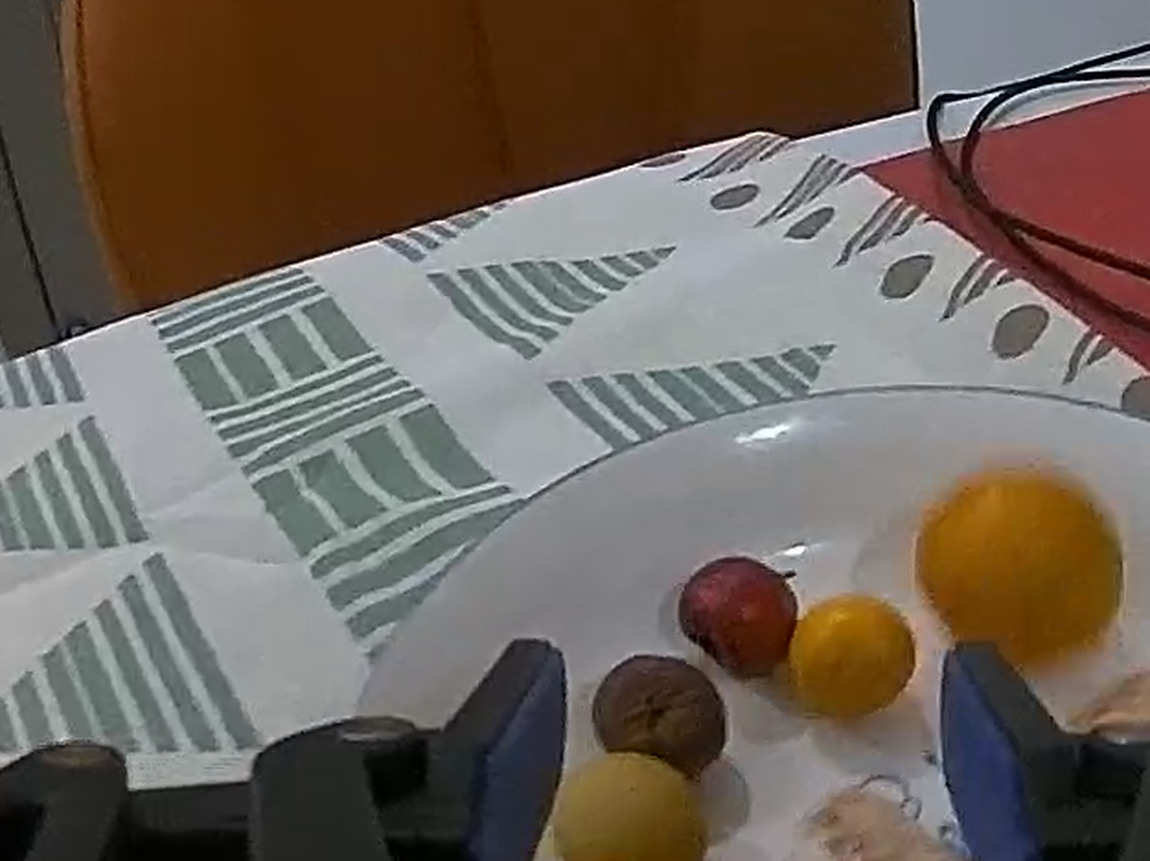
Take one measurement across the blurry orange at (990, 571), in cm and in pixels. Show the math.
Actual size ≈ 4.2 cm
Opposite edges: (915, 579), (1123, 558)
Size in the image = √((1123 - 915)² + (579 - 558)²) = 209 px
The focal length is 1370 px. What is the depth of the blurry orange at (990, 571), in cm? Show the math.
Distance = focal length · actual size / size in the image = 1370 · 4.2 / 209 = 27.5 cm
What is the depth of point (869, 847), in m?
0.224
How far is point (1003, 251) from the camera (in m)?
0.442
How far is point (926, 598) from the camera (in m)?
0.284
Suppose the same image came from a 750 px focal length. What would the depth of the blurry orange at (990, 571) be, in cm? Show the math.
Distance = focal length · actual size / size in the image = 750 · 4.2 / 209 = 15.1 cm
